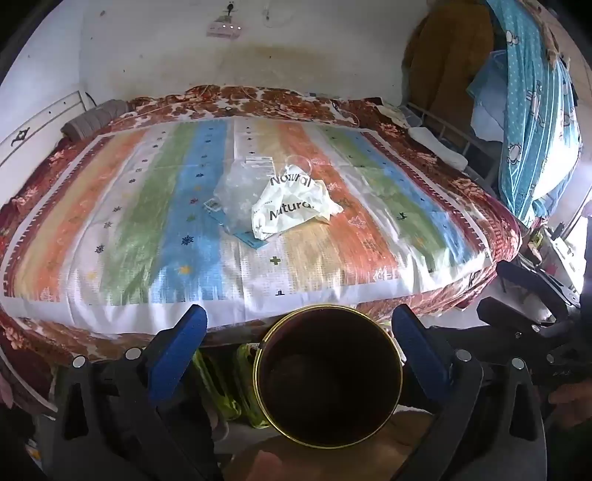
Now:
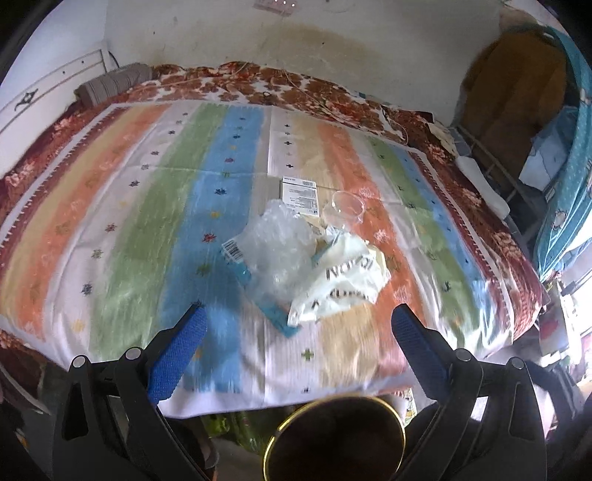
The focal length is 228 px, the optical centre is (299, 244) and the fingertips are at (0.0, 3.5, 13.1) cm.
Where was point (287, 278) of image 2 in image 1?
[250, 206]
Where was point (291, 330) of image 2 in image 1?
[259, 243]
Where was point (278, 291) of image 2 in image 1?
[245, 215]
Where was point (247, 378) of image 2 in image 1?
[228, 283]
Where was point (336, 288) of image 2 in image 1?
[286, 203]
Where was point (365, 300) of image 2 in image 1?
[315, 214]
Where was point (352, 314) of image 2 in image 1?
[309, 233]
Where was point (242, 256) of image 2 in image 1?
[219, 206]
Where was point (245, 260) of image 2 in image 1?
[222, 207]
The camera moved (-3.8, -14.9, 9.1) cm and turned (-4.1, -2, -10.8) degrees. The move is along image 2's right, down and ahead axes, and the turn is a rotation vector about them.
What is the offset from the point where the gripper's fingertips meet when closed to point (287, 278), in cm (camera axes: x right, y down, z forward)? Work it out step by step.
Match in image 1: (250, 206)
Lens distortion: small
Corrected for the turn = (250, 206) rotated by (4.1, 2, 10.8) degrees = (267, 181)
Shift in y = 181 - 278 = -97 px
Pixels from centre = 181 - 244 = -63 px
Depth = (focal length · move down - pixels from centre · move ahead) / shift = (228 · (-14.9) - (-63) · 9.1) / (-97) = (-3397.2 - (-573.3)) / (-97) = -2823.9 / (-97) = 29.1 cm
Right of the camera = (x - centre x) · depth / focal length = (287 - 299) · 29.1 / 228 = -1.5 cm
Down from the camera = (y - centre y) · depth / focal length = (278 - 244) · 29.1 / 228 = 4.3 cm
Offset = (right, down, depth) - fingertips = (-1.5, 4.3, 29.1) - (0.0, 3.5, 13.1) = (-1.5, 0.8, 16.0) cm
Would the fingertips close on that exact spot? no
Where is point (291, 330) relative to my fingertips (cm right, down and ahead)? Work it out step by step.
Match in image 1: (259, 243)
Lens distortion: small
Corrected for the turn = (259, 243) rotated by (4.1, 2, 10.8) degrees = (269, 220)
Shift in y = 220 - 330 = -110 px
Pixels from centre = 220 - 244 = -24 px
Depth = (focal length · move down - pixels from centre · move ahead) / shift = (228 · (-14.9) - (-24) · 9.1) / (-110) = (-3397.2 - (-218.4)) / (-110) = -3178.8 / (-110) = 28.9 cm
Right of the camera ≈ -1.1 cm
Down from the camera ≈ 11.4 cm
Offset = (right, down, depth) - fingertips = (-1.1, 11.4, 28.9) - (0.0, 3.5, 13.1) = (-1.1, 7.9, 15.8) cm
Would the fingertips close on that exact spot? no
